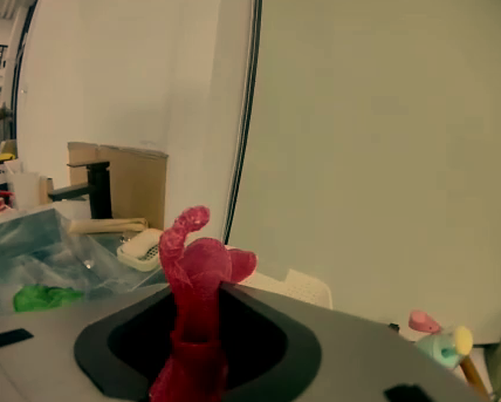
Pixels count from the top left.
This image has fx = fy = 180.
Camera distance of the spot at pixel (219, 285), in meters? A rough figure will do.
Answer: ~0.10 m
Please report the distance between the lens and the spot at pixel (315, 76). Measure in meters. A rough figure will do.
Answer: ~0.44 m
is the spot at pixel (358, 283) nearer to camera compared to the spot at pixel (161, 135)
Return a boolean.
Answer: false
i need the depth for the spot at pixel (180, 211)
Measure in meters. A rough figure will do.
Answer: ~0.39 m
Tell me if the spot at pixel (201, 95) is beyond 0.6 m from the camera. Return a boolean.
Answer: false
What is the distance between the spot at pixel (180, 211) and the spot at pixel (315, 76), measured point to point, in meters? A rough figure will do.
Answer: ~0.52 m
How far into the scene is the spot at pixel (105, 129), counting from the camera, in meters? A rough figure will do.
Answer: ~0.43 m
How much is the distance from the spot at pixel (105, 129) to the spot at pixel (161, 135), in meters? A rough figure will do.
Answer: ~0.27 m
